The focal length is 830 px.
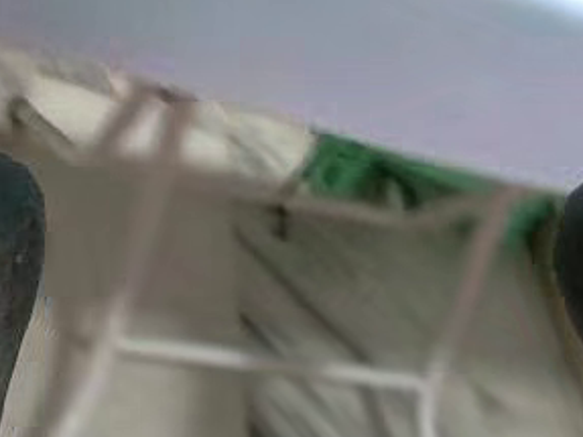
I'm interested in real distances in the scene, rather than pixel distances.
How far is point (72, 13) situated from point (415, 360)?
937 millimetres

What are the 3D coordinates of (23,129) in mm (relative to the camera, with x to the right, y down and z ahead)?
(-335, -111, 991)

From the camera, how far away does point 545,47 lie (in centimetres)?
15.1

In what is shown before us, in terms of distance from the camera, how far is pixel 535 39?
0.491 feet

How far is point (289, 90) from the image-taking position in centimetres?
14.7

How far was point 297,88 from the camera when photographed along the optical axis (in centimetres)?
14.7

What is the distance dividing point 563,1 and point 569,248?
6.7cm

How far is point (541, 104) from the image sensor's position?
0.159m

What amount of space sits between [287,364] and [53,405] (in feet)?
0.790

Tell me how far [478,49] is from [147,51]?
2.37 inches

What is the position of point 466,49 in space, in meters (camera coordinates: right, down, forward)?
(0.032, -0.031, 0.148)

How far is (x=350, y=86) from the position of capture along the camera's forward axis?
0.487 ft

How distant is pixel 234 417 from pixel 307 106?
781 millimetres

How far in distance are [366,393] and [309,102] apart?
2.801 feet

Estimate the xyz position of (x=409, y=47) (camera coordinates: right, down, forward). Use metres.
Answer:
(0.021, -0.031, 0.145)

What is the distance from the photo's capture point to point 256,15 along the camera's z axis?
0.135m

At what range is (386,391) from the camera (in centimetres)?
98.1

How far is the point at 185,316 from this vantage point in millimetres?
930
